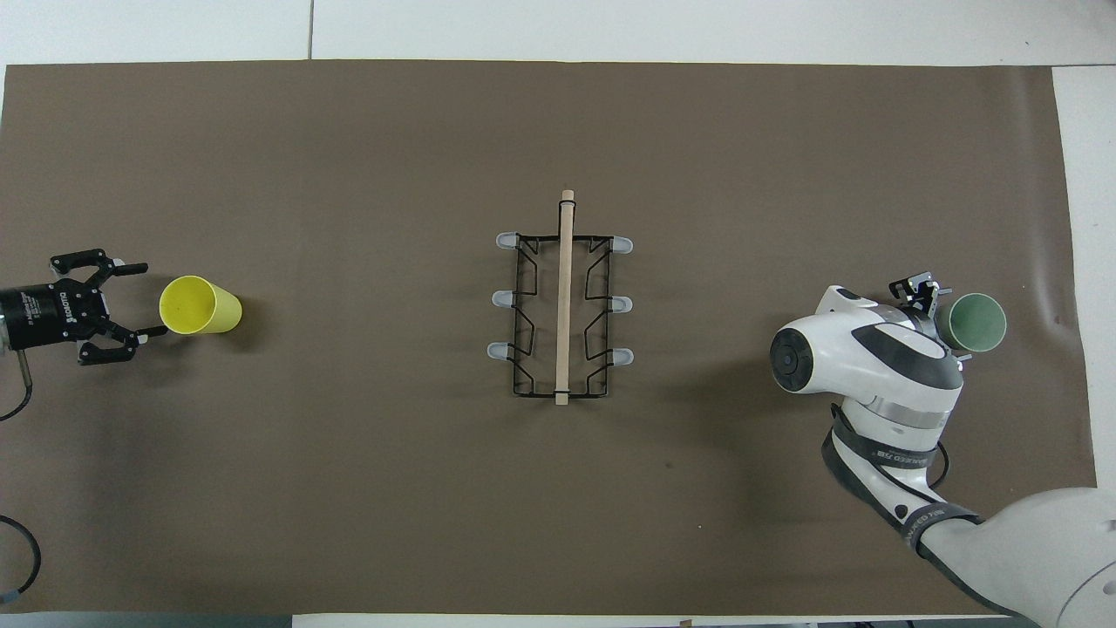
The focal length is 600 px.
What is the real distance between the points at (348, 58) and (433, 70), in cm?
13.3
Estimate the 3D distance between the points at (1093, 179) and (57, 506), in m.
1.551
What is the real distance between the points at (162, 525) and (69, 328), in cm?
28.9
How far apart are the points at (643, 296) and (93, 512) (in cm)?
82.0
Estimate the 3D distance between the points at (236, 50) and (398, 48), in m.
0.247
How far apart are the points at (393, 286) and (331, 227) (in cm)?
12.9
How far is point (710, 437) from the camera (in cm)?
84.0
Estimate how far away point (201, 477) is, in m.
0.826
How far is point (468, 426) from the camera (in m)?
0.841
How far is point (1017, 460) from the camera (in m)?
0.840
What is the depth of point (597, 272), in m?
0.868
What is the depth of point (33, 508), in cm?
82.1
